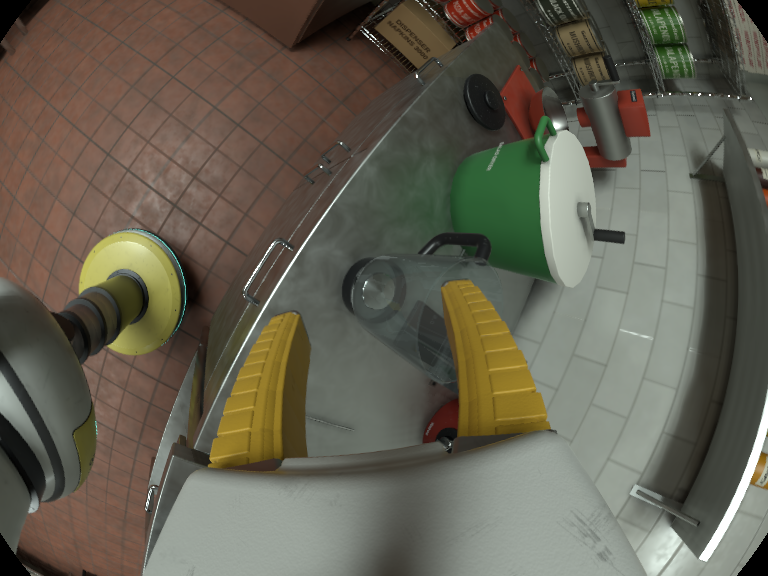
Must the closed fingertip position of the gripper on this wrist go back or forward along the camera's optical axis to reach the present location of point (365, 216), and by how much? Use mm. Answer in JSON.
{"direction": "forward", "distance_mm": 254}

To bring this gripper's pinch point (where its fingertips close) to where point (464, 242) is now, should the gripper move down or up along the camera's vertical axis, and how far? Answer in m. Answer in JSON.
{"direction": "up", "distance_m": 0.078}

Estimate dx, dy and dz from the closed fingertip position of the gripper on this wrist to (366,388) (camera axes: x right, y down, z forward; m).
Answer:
(-0.026, 0.166, 0.315)

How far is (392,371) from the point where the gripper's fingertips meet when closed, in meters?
0.37

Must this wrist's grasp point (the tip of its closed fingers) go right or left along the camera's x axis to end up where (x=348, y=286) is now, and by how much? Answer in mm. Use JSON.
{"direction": "left", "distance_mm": 46}

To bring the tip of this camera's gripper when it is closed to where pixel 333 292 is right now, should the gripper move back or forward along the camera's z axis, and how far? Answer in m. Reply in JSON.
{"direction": "forward", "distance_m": 0.248}

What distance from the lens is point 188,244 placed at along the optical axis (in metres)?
0.97

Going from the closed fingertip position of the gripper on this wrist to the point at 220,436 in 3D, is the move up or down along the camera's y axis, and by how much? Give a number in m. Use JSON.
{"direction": "down", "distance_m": 0.028}

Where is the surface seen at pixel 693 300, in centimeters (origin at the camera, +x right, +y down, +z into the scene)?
(75.2, 3.0, 35.6)

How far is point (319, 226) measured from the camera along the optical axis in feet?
1.26

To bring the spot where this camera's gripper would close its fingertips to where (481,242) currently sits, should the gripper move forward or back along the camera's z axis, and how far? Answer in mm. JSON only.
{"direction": "forward", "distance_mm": 148}

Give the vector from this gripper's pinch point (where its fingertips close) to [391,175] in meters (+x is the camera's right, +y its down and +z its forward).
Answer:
(0.019, -0.207, 0.265)

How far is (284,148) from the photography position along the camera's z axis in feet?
3.65

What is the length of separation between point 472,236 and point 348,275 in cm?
19.0

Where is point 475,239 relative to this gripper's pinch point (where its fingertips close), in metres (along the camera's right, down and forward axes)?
(0.121, -0.080, 0.159)

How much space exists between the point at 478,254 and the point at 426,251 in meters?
0.10

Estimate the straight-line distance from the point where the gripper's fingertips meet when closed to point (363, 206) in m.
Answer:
0.29

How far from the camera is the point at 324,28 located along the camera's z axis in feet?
3.37

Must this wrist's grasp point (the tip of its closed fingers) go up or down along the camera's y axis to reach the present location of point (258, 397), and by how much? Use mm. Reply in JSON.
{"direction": "down", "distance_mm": 20}
